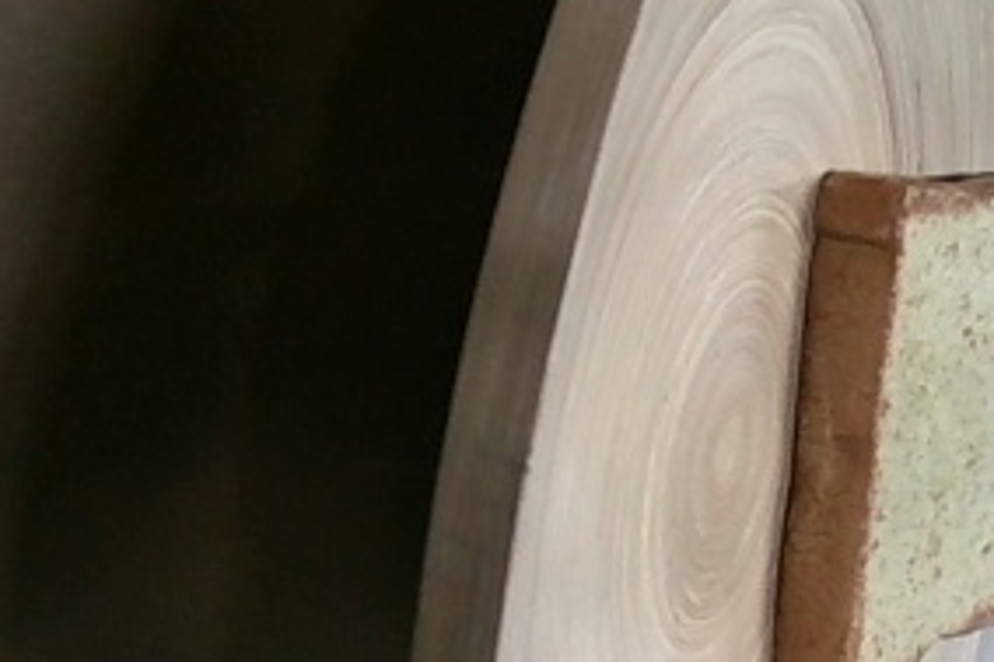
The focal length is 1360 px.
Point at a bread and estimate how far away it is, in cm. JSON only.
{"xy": [971, 302], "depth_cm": 24.1}
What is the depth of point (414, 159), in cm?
17.9
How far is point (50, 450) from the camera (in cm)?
13.5
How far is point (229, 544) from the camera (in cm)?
16.6
